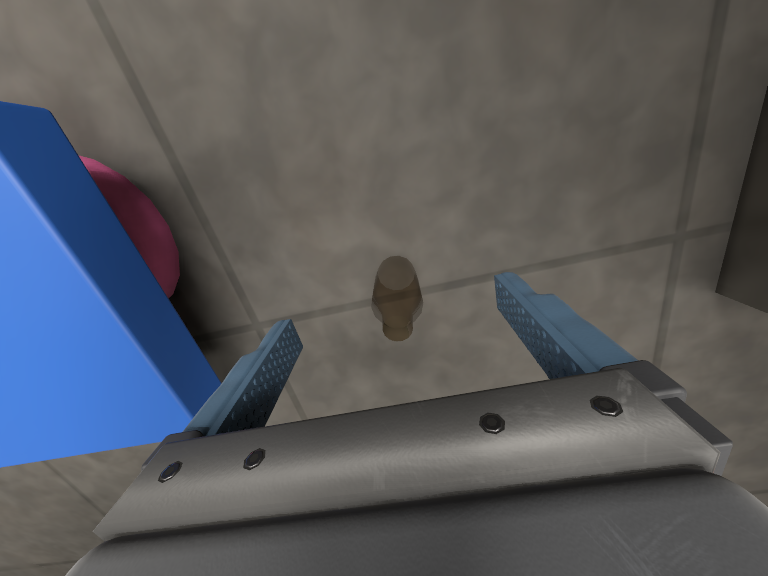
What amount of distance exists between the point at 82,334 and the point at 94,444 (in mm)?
137

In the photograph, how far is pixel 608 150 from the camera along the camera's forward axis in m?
0.27

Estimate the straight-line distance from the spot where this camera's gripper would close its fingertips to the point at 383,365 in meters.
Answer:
0.25

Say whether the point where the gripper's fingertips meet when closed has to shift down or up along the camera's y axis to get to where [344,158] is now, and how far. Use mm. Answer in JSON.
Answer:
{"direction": "up", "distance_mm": 144}

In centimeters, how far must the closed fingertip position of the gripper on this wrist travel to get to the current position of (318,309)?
21.6

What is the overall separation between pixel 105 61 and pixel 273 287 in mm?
252

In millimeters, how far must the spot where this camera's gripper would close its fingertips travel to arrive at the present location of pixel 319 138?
210

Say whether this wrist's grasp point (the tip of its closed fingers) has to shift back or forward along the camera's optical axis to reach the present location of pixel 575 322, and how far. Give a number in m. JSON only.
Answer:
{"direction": "back", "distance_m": 0.059}

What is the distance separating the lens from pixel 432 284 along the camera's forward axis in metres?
0.33

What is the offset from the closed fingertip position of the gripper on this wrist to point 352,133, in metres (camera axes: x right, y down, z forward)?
(-0.035, -0.164, 0.116)

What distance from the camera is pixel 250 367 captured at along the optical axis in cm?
11.7

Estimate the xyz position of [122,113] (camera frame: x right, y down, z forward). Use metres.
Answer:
(-0.253, -0.169, 0.267)

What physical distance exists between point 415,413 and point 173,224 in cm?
36.2

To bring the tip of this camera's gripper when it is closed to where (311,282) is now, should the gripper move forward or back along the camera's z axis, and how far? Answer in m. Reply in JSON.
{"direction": "forward", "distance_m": 0.182}

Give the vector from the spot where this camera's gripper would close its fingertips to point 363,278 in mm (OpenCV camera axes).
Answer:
(-29, -25, 178)

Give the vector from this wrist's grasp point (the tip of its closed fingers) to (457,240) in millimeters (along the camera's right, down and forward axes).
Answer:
(77, -67, 156)

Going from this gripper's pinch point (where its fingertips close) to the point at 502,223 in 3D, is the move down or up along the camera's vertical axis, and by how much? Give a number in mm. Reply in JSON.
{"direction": "up", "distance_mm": 83}

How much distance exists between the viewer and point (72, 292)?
0.20 metres

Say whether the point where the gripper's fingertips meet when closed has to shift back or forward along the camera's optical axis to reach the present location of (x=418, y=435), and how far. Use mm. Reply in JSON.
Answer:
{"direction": "back", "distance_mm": 97}

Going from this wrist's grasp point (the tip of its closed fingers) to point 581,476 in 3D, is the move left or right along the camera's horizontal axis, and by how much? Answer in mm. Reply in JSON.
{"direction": "right", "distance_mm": 27}
